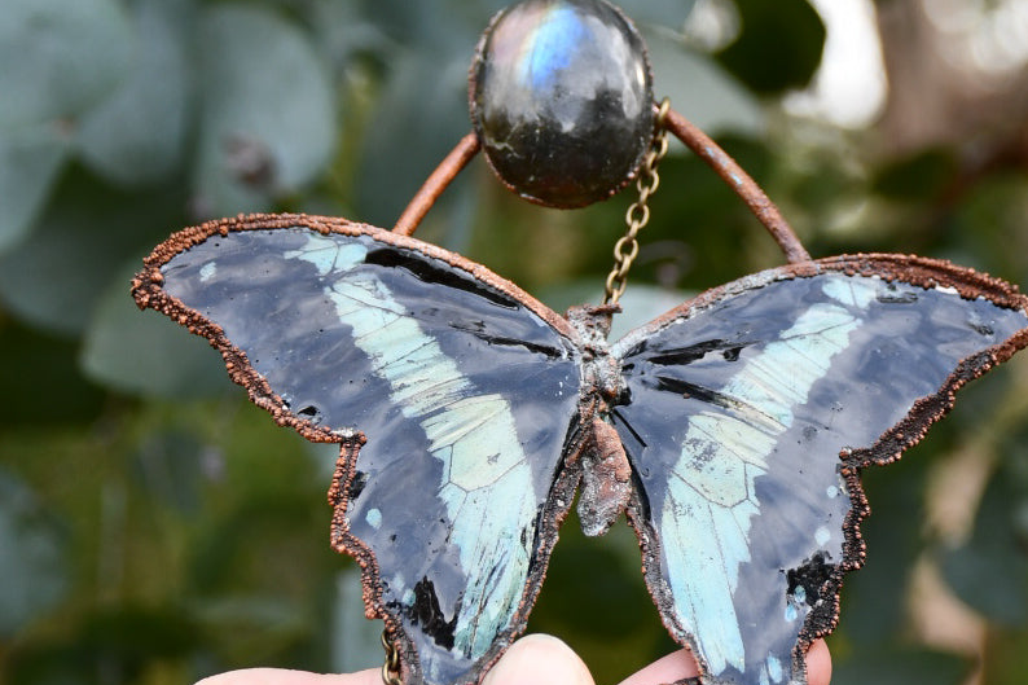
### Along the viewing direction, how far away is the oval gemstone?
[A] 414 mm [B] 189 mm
[B]

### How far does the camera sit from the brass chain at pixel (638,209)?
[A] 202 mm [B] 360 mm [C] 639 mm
[A]

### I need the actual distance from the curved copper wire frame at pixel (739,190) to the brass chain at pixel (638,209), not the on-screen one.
12 mm

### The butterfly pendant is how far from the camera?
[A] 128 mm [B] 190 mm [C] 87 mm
[B]

